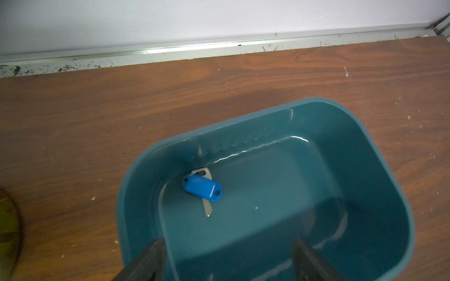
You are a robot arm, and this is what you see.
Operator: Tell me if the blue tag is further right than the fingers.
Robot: no
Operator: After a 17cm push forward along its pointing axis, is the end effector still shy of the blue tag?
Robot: no
